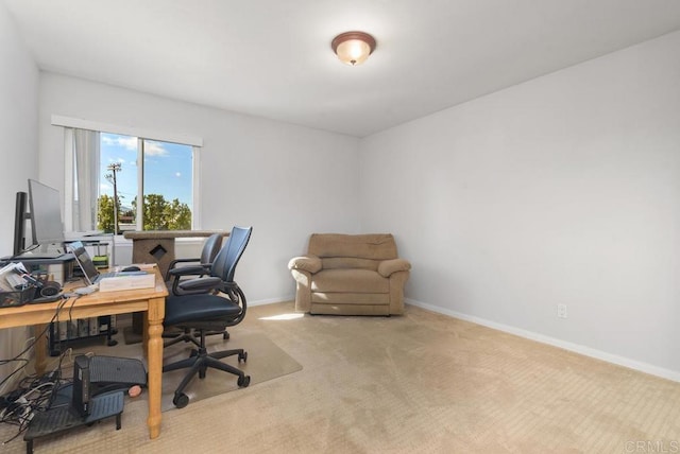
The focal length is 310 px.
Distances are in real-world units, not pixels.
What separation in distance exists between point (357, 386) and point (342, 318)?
4.76 feet

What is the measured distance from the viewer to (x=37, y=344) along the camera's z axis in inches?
83.4

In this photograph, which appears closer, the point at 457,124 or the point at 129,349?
the point at 129,349

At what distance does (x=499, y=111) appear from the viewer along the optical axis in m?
3.17

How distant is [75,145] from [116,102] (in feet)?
1.92

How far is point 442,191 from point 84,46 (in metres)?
3.68

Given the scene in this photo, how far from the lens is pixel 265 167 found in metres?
4.07

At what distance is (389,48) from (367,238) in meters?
2.40

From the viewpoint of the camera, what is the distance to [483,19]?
6.78 ft

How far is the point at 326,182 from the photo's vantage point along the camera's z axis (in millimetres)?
4664

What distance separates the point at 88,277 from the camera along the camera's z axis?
1.75 meters

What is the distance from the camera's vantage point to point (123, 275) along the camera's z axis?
1850 millimetres

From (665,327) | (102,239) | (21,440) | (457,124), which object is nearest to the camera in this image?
(21,440)

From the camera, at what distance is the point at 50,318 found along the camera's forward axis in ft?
4.31

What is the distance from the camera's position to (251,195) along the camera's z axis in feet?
13.0

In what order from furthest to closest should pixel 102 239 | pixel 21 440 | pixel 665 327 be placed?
pixel 102 239, pixel 665 327, pixel 21 440

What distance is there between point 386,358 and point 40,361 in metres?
2.46

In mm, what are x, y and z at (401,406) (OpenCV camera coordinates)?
(363, 1071, 1818)

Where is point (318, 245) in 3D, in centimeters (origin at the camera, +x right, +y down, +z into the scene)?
(-30, 25, 418)

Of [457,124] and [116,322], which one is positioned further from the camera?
[457,124]

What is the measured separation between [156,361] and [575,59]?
3719mm

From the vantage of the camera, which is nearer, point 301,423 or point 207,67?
point 301,423

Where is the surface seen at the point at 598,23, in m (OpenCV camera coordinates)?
(1.77, -1.39, 2.09)
